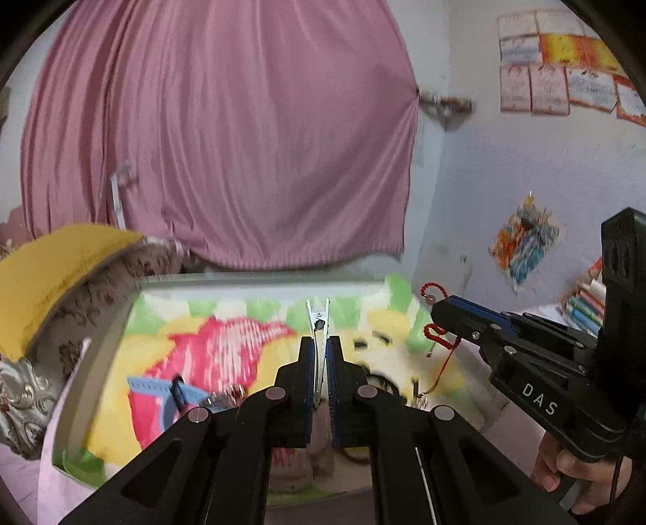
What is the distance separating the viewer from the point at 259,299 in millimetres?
307

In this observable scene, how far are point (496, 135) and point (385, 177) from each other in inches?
25.59

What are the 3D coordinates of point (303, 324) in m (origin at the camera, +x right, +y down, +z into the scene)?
(-0.018, 0.048, 0.279)

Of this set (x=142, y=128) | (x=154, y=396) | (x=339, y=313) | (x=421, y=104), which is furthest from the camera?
(x=421, y=104)

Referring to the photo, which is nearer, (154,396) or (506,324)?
(506,324)

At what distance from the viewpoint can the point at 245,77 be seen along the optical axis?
0.806m

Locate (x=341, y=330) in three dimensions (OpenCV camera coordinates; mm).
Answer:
(26, 55, 276)

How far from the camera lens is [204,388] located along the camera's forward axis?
17.8cm

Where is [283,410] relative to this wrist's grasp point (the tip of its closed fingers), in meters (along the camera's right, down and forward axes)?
(-0.011, 0.007, -0.058)

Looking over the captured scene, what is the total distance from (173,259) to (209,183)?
418mm

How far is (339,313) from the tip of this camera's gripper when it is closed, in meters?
0.178

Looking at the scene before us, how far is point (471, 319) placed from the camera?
12.5 centimetres

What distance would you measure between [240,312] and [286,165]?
98.2 cm

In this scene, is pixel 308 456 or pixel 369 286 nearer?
pixel 308 456

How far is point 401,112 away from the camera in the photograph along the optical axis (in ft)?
3.393

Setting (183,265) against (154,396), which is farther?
(183,265)

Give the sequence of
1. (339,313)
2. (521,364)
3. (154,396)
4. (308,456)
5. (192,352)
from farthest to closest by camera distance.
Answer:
(339,313) → (192,352) → (154,396) → (308,456) → (521,364)

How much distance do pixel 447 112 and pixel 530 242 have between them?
91.0 centimetres

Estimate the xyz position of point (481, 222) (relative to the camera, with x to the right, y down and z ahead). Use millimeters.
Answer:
(806, -291, 1018)

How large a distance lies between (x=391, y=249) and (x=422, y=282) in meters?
0.315

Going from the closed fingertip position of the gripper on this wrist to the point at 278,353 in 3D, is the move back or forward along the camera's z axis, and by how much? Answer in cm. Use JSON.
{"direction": "forward", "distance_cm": 10.0}

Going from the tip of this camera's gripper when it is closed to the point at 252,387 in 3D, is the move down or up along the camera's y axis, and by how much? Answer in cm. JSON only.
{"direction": "down", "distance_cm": 5.4}

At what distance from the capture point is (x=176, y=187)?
1.009m

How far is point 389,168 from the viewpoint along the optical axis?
1.170 metres

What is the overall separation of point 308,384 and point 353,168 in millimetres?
1228

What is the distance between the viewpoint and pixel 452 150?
1132mm

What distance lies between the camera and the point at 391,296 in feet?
1.088
